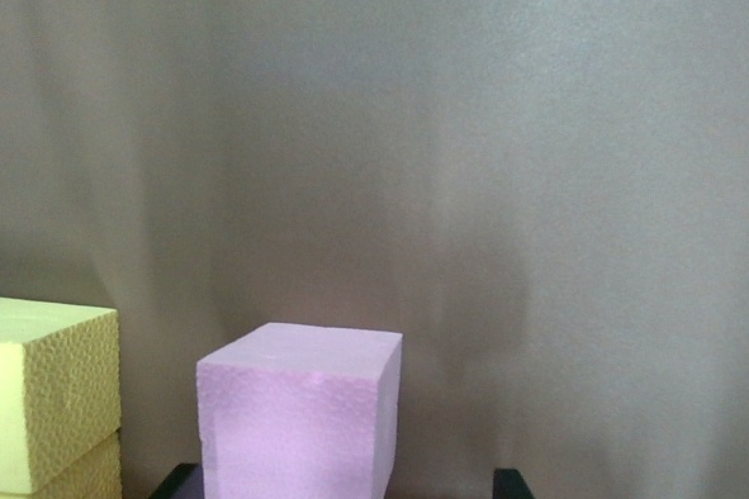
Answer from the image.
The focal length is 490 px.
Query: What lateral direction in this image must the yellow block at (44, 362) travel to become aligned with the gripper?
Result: right
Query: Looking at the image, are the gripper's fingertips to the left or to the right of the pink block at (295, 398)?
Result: right
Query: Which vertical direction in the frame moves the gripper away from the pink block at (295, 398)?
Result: down
